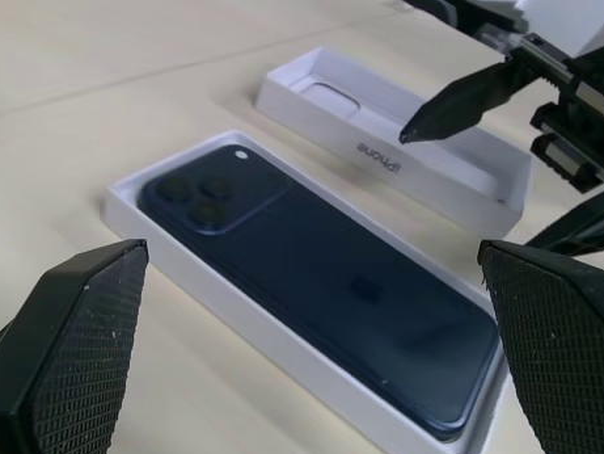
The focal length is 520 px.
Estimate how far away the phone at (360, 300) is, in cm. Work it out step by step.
True size ≈ 15.8 cm
Opposite edges: (178, 167), (479, 388)
Apparent size = √((479 - 178)² + (388 - 167)²) = 373 px
Depth = focal length · true size / apparent size = 520 · 15.8 / 373 = 22.0 cm
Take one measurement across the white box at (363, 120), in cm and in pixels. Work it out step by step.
True size ≈ 18.1 cm
Opposite edges: (271, 72), (525, 205)
Apparent size = √((525 - 271)² + (205 - 72)²) = 287 px
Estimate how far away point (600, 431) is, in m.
0.067
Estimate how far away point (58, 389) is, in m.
0.063
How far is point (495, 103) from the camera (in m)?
0.259
